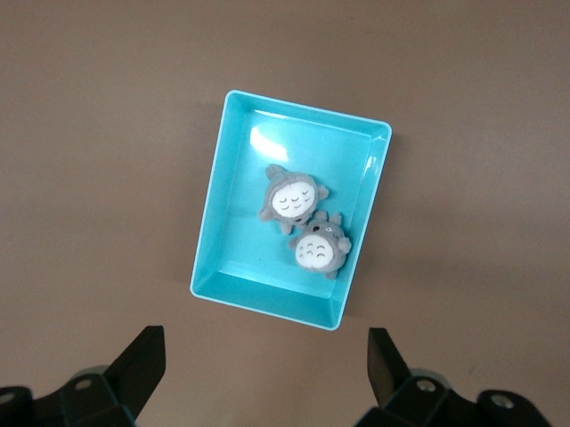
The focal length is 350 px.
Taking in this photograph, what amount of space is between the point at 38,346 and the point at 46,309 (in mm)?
85

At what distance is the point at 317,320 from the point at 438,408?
47.2 centimetres

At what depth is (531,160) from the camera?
567 mm

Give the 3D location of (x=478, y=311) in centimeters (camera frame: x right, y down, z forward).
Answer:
(34.2, 16.9, 61.4)

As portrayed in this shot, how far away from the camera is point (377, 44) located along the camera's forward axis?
21.93 inches

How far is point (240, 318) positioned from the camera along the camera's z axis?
0.650 metres

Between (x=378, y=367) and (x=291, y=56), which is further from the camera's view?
(x=291, y=56)

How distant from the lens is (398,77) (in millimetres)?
563

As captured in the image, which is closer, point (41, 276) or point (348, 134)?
point (348, 134)

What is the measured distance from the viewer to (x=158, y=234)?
2.086 feet

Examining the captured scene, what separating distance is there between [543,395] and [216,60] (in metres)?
0.837

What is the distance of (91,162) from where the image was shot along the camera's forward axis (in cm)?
62.4

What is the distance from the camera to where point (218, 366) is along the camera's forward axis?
669 millimetres

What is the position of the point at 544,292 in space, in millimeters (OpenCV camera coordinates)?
(450, 131, 600)

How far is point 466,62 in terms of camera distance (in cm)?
55.1

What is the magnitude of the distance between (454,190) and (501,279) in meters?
0.181

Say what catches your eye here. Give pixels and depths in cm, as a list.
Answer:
- light blue container (233, 170): 60.1 cm

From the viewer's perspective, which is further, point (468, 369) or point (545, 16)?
point (468, 369)
